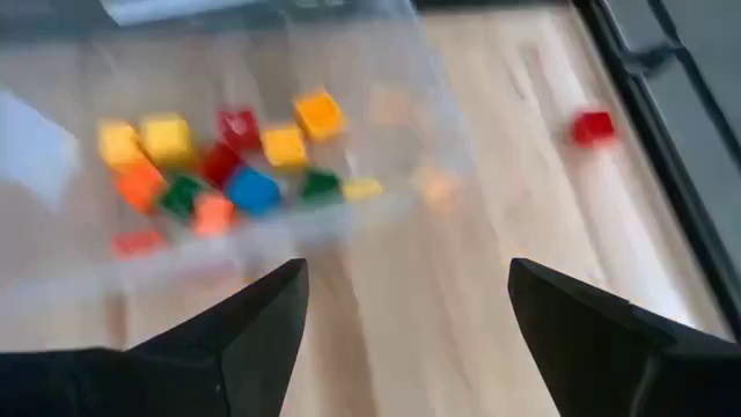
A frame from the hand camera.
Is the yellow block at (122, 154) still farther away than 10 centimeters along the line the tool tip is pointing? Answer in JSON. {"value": true}
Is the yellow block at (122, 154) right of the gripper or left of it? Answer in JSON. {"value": "left"}
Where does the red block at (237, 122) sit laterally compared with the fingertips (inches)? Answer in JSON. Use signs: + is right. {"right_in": -5.3}
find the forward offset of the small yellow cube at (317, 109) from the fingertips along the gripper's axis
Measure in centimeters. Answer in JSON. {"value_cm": 25.8}
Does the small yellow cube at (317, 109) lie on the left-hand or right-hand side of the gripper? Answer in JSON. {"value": "left"}
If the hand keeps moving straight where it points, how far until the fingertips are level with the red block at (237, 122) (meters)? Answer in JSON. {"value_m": 0.243}
